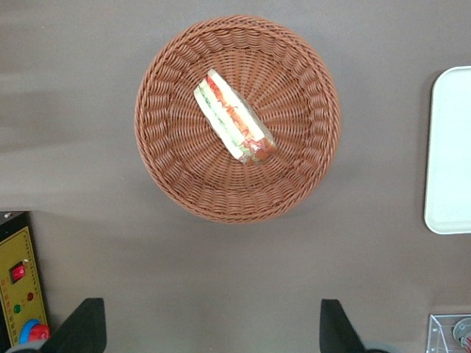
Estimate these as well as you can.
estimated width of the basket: 28.9 cm.
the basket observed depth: 53.6 cm.
